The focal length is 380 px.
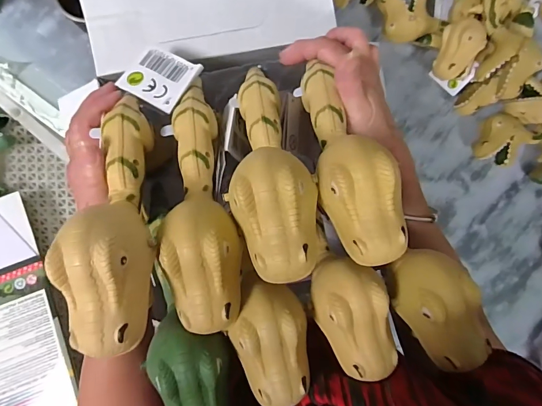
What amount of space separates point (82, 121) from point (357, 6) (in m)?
0.433

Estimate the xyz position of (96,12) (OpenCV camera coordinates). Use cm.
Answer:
(-14.5, -15.9, 31.6)

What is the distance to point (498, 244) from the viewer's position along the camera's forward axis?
1.924 feet

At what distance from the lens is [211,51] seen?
0.329 metres

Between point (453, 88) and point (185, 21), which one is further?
point (453, 88)

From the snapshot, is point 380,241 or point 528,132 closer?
point 380,241

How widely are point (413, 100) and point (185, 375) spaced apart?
501 mm

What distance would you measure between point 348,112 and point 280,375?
0.603 ft

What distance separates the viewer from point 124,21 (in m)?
0.320

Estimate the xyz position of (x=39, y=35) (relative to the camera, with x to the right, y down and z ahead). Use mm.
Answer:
(-308, -223, 505)

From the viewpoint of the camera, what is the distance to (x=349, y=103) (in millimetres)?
275

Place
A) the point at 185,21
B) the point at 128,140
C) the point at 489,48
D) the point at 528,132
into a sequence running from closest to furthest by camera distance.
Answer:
the point at 128,140
the point at 185,21
the point at 489,48
the point at 528,132

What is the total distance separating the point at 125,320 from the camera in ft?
0.598

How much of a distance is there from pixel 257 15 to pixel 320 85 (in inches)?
4.21

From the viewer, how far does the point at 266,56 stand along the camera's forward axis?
0.335 m

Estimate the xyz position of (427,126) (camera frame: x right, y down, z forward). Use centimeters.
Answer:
(23.3, -11.4, 56.4)

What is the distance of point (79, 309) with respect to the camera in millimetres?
180

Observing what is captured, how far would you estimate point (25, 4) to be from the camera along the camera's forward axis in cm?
49.7

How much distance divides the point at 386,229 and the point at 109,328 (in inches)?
5.80

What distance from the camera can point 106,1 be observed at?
1.034 ft

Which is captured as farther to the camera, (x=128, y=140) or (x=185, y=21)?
(x=185, y=21)

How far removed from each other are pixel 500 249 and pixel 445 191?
0.128m

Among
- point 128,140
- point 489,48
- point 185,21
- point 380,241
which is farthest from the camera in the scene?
point 489,48
